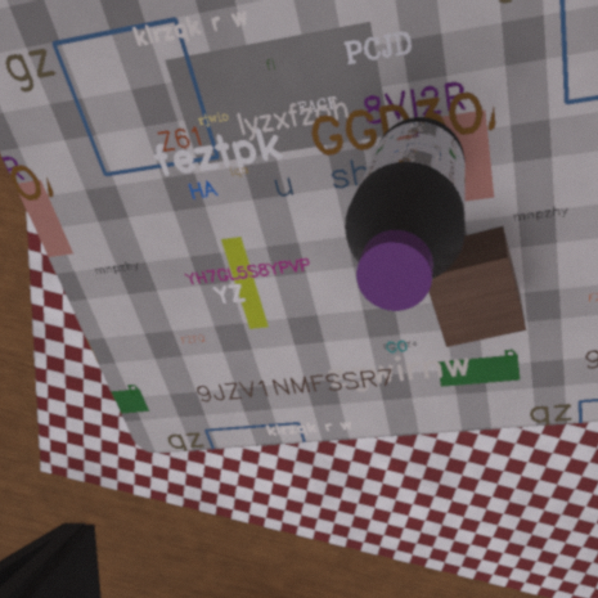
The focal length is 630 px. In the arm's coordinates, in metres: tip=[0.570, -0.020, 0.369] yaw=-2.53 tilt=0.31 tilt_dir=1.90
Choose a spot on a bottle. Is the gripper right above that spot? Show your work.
Bottle: at (408, 214)
Where the gripper would land: (444, 119)
Offset right in the image ≈ -0.011 m
Offset up in the image ≈ -0.011 m
Image right, in the arm's axes = (cos(yaw), sin(yaw)) = (cos(-2.53), sin(-2.53)) = (-0.819, -0.574)
Image up, in the arm's axes = (-sin(yaw), cos(yaw)) = (0.574, -0.819)
Move = offset right · image right + offset up · image up = -0.011 · (-0.819, -0.574) + (-0.011) · (0.574, -0.819) = (0.003, 0.015) m
Goal = tip + move = (0.570, -0.020) + (0.003, 0.015) = (0.573, -0.005) m
Length of the move = √(0.003² + 0.015²) = 0.015 m
Lined up (within 0.02 m)? 0.015 < 0.02, so yes
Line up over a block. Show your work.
Block: at (479, 291)
Where the gripper would land: (444, 119)
Offset right in the image ≈ 0.026 m
Offset up in the image ≈ -0.089 m
Image right, in the arm's axes = (cos(yaw), sin(yaw)) = (cos(-2.53), sin(-2.53)) = (-0.819, -0.574)
Image up, in the arm's axes = (-sin(yaw), cos(yaw)) = (0.574, -0.819)
Move = offset right · image right + offset up · image up = 0.026 · (-0.819, -0.574) + (-0.089) · (0.574, -0.819) = (-0.072, 0.058) m
Goal = tip + move = (0.570, -0.020) + (-0.072, 0.058) = (0.498, 0.038) m
Length of the move = √((-0.072)² + 0.058²) = 0.092 m
Lined up already (within 0.02 m)? 0.092 ≥ 0.02, so no
